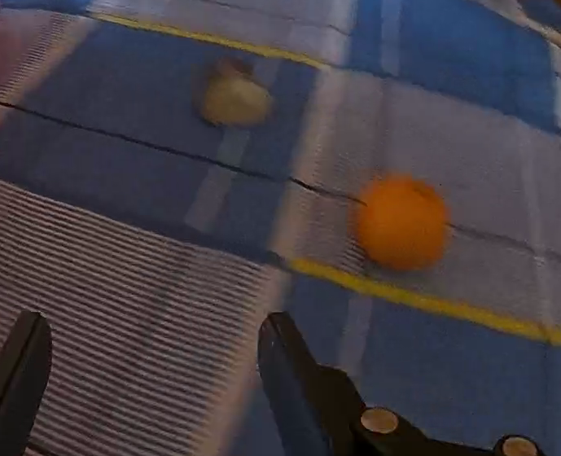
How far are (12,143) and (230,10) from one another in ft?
0.619

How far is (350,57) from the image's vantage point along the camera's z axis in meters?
0.318

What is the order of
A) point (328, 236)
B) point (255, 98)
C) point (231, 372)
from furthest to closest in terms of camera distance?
1. point (255, 98)
2. point (328, 236)
3. point (231, 372)

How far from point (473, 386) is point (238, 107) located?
0.571ft

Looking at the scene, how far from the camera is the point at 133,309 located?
0.187 metres

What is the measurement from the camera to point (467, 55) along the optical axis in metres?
0.335

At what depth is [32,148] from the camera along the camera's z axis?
0.762 feet

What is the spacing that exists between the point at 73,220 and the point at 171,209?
45 millimetres

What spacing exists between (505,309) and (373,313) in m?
0.066

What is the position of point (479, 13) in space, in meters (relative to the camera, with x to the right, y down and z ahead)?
(0.163, -0.156, 0.341)

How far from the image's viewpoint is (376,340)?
195mm

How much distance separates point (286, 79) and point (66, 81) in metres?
0.133

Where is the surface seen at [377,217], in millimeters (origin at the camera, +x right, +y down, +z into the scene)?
(40, -4, 206)

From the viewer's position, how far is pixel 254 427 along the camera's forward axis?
165 millimetres

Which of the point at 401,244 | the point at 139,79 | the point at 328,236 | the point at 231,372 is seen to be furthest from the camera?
the point at 139,79

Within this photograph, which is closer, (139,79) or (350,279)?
(350,279)

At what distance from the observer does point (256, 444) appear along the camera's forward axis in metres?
0.161

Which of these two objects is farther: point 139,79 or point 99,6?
point 99,6

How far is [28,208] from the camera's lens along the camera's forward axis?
0.683 feet

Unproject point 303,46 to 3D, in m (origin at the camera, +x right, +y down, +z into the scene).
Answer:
(0.019, -0.120, 0.321)

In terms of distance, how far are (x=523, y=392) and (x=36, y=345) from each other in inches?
7.35

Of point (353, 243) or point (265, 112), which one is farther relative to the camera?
point (265, 112)

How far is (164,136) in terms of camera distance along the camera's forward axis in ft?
0.824
